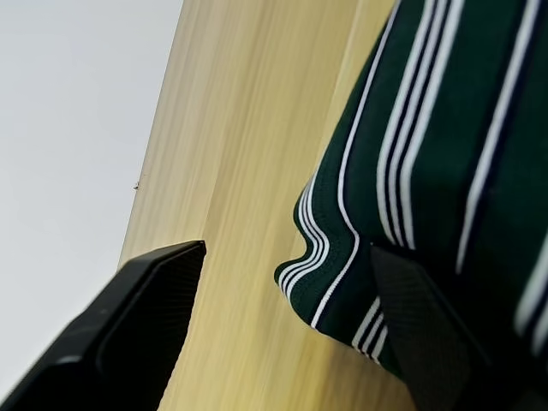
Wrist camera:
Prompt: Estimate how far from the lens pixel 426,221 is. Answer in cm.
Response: Around 8.2 centimeters

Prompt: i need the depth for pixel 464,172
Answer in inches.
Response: Around 3.0 inches

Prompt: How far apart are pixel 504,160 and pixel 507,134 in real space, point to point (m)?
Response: Around 0.007 meters

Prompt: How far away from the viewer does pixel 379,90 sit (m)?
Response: Around 0.099 meters

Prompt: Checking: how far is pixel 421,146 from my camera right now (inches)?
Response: Around 3.4 inches

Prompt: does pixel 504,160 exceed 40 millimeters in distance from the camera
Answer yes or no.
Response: Yes

